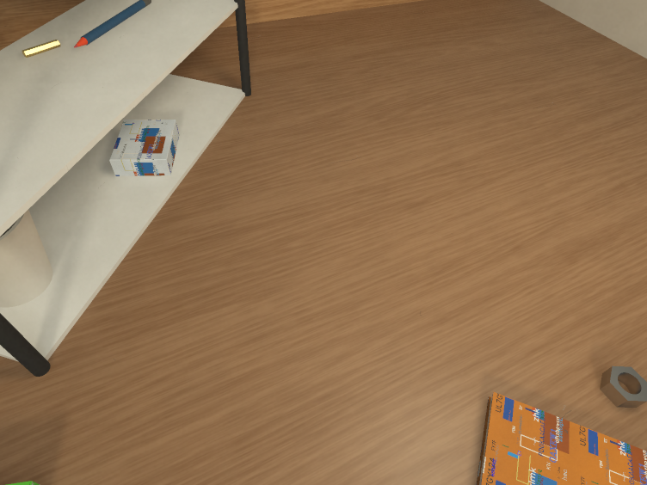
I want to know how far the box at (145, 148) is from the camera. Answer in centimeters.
53.2 cm
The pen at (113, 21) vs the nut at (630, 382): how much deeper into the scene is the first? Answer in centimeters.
9.6 cm
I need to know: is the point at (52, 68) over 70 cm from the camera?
No
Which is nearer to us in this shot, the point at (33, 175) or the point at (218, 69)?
The point at (33, 175)
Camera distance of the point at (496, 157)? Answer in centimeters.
62.0 cm
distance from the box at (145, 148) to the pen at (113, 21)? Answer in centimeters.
14.6 cm
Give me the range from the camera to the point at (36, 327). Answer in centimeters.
40.0 cm
